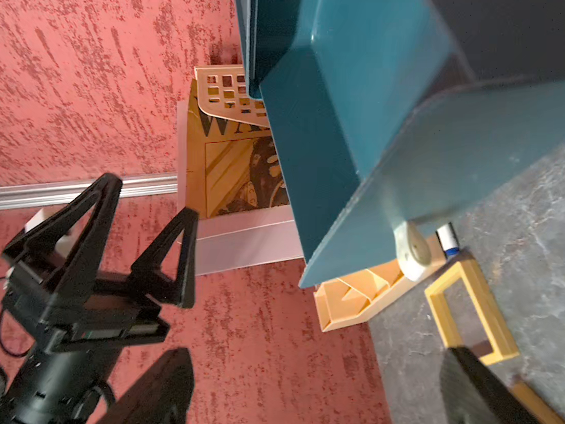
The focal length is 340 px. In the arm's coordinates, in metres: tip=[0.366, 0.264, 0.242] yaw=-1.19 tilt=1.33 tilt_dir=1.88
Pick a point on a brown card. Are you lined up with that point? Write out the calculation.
Brown card: pixel (230, 170)
Where the gripper would land, going straight down: right of the picture
Gap right in the picture ≈ -0.370 m
Gap up in the picture ≈ -0.089 m
Picture right, in the arm's axes = (cos(yaw), sin(yaw)) = (cos(-1.19), sin(-1.19)) = (0.372, -0.928)
Picture up, in the arm's axes = (-sin(yaw), cos(yaw)) = (0.928, 0.372)
Move = gap right * picture right + gap up * picture up = -0.370 * (0.372, -0.928) + (-0.089) * (0.928, 0.372) = (-0.220, 0.310) m
New position = tip + move = (0.366, 0.264) + (-0.220, 0.310) = (0.146, 0.574) m
Length of the move = sqrt((-0.220)^2 + 0.310^2) = 0.380 m
Lined up (within 0.02 m)? 0.380 >= 0.02, so no
